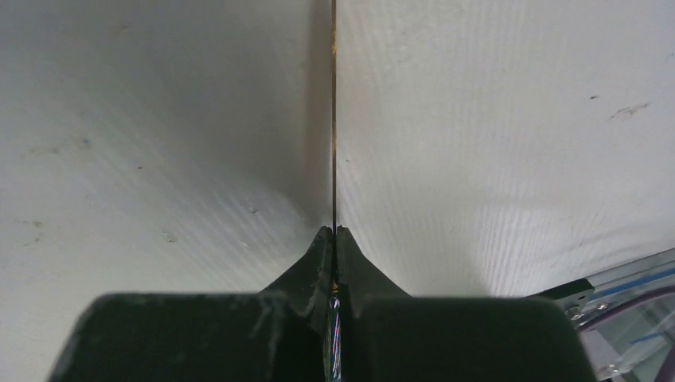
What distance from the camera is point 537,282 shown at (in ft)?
0.841

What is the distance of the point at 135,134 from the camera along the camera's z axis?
10.3cm

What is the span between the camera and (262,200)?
134 millimetres

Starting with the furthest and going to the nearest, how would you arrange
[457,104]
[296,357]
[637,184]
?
1. [637,184]
2. [457,104]
3. [296,357]

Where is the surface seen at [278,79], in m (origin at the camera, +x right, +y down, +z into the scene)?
(-0.017, -0.034, 0.102)

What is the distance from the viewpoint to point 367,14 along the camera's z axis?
0.094m

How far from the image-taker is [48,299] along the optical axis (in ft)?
0.481

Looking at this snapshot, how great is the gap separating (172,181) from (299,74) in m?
0.058

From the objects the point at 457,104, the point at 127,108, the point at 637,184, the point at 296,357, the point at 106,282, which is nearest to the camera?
the point at 296,357

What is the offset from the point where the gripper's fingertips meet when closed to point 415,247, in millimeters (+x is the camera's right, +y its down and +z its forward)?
(43, 11, 34)

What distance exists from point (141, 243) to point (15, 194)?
0.041 meters

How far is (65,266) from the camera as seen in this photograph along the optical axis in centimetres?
13.5

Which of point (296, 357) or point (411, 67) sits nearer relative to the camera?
point (296, 357)

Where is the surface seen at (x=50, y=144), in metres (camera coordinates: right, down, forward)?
(-0.084, -0.015, 0.099)

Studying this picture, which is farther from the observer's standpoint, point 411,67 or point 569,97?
point 569,97

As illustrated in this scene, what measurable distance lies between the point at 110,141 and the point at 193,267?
7.1cm

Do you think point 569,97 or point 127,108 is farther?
point 569,97

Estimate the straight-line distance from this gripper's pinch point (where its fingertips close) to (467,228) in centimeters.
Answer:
7.7

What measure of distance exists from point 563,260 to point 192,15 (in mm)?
264

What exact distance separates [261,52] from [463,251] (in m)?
0.156

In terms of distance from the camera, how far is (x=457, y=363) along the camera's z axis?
0.030 metres

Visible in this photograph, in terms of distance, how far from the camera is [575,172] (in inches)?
6.58

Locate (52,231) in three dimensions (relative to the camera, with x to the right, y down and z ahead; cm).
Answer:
(-10.2, 1.3, 12.2)

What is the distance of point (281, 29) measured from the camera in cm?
9.2

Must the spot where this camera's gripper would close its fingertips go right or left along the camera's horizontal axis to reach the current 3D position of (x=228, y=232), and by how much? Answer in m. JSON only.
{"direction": "left", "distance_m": 0.044}

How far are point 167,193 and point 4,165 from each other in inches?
1.74

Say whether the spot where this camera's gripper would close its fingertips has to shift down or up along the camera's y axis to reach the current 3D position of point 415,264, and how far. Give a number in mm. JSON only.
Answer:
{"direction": "down", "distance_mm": 22}
